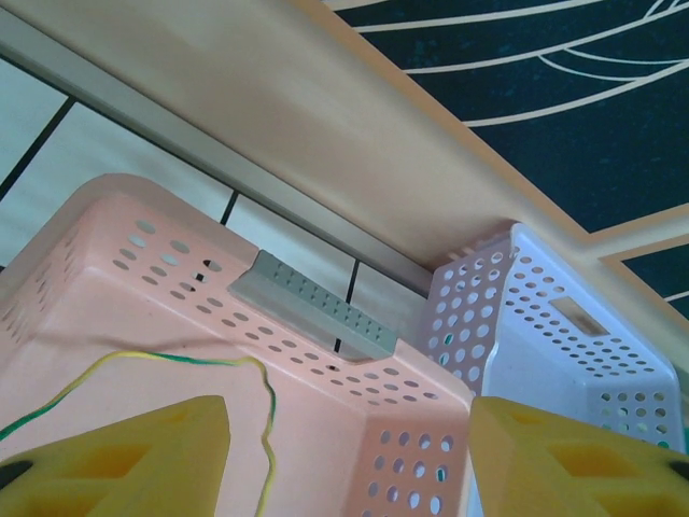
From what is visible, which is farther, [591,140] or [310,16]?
[591,140]

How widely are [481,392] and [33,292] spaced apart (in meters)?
0.213

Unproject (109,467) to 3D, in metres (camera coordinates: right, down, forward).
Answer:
(-0.040, 0.036, 0.073)

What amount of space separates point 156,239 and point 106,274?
58mm

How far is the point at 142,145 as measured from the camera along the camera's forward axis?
0.799 feet

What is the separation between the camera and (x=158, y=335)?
217 millimetres

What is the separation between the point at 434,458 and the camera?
8.77 inches

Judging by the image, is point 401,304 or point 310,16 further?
point 401,304

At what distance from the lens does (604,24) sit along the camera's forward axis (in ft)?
0.586

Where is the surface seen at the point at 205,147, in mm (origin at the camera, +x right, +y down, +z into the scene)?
(-91, -76, 282)

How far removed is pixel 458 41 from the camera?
0.199 metres

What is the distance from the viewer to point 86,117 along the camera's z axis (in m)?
0.230

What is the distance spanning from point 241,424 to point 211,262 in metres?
0.101

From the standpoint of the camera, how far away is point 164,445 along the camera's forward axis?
0.070 meters

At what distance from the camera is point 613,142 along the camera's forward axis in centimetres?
22.8

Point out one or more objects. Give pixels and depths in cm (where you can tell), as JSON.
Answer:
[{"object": "grey clip", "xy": [312, 307], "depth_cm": 18.6}, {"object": "yellow-green cable", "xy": [183, 359]}]

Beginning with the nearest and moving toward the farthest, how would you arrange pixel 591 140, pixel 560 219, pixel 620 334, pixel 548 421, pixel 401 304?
pixel 548 421 → pixel 591 140 → pixel 560 219 → pixel 401 304 → pixel 620 334

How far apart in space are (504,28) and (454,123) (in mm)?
58
